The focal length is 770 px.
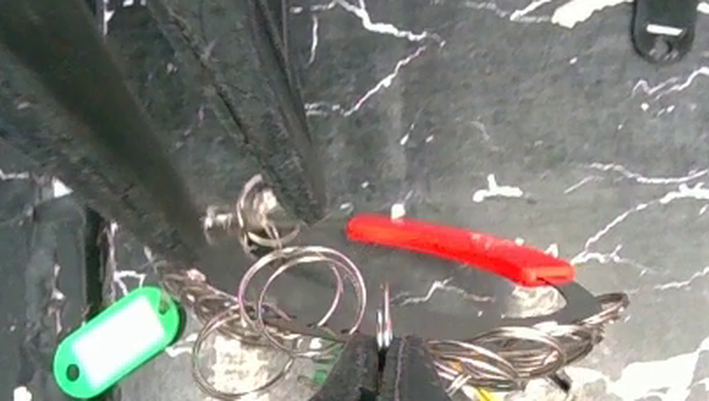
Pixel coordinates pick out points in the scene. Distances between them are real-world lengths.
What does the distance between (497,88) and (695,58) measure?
0.072m

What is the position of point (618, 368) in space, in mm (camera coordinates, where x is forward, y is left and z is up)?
(246, -89, -56)

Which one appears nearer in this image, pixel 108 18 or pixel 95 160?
pixel 95 160

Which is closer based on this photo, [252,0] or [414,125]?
[252,0]

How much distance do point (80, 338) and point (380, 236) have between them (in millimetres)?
105

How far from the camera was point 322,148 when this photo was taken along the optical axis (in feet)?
0.876

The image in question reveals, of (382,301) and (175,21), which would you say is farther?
(382,301)

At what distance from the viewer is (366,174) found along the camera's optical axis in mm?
264

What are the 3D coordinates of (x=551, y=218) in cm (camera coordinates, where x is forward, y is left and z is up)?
(25.7, -6.8, -0.6)

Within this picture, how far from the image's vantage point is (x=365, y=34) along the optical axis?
10.77 inches

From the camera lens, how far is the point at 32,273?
0.269m

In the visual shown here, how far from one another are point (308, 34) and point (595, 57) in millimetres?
101

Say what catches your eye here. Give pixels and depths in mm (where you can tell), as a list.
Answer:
- keyring [454,245]
- green key [118,342]: 257 mm
- wire rings [296,296]

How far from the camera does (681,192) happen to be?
255 mm

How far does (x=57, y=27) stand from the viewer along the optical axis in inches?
4.14

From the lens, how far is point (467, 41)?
0.271 metres

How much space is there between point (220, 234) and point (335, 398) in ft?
0.531

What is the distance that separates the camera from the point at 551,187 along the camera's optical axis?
0.259 metres
